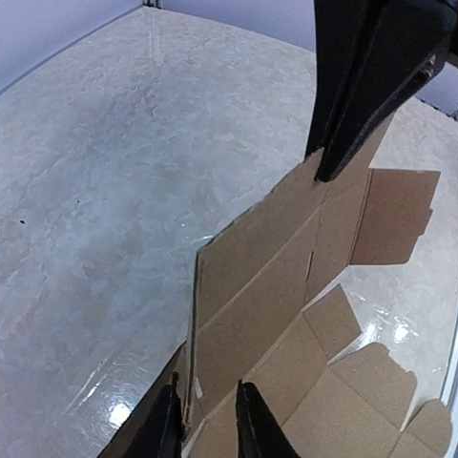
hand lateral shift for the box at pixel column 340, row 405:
Right by 0.109 meters.
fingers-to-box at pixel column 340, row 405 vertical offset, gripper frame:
Down by 0.143 meters.
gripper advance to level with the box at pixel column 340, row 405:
0.084 meters.
